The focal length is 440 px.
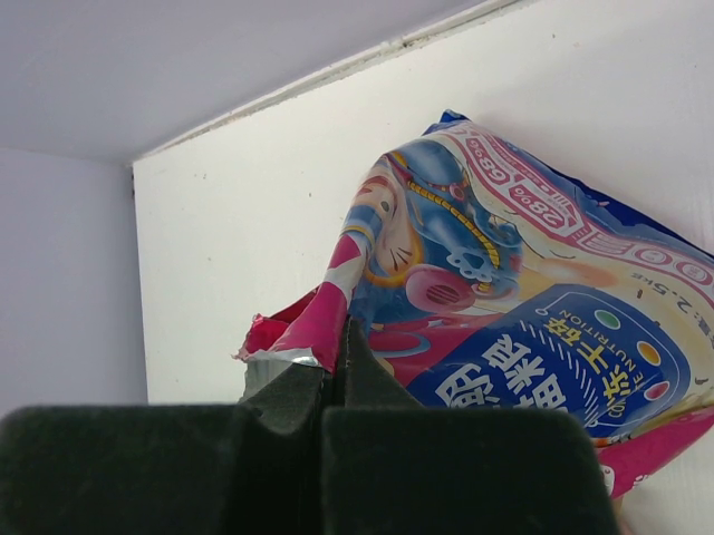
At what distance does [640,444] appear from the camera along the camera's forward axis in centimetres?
24.6

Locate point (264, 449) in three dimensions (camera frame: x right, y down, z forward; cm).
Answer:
(-1.0, 1.8, 4.4)

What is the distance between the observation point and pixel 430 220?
0.25 meters

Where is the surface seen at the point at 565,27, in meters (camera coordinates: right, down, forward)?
(0.182, -0.216, 0.385)

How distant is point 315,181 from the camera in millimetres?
564

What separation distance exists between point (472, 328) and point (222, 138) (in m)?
0.59

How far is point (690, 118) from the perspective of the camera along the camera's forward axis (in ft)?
1.10

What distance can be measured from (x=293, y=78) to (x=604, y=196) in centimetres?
41.0

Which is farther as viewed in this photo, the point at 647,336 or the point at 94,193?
the point at 94,193

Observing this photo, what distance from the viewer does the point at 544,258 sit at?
11.31 inches

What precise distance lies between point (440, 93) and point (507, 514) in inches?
18.91

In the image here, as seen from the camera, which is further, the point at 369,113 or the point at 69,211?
the point at 69,211

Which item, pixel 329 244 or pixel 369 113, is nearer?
pixel 369 113

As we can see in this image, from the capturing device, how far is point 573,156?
38.4 cm

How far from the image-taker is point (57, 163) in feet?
2.57

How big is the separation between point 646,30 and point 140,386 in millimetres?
945

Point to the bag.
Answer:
[502, 301]

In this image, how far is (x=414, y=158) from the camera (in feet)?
0.92
